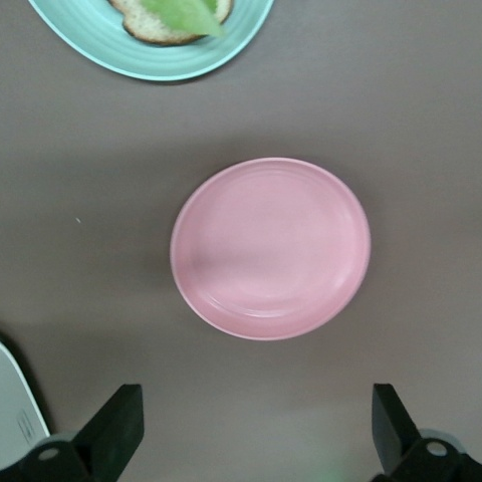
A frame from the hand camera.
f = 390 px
The estimated depth of the blue plate near <89, 24> from the camera is 30.1 cm.
For the fingers to point right at the pink plate near <270, 241>, the wrist-cam view says move up.
In the gripper's frame, the blue plate near <89, 24>'s up/down displacement from the approach line is 22.2 cm up.
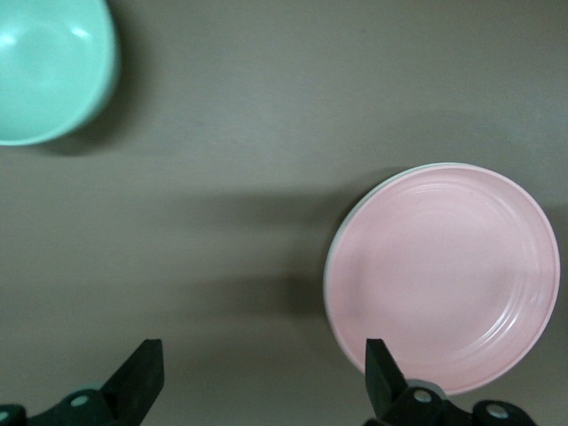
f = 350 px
The estimated depth of the pink plate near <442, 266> from the camera is 30.5 cm.
In the gripper's frame, the pink plate's up/down displacement from the approach line is 0.6 cm up.
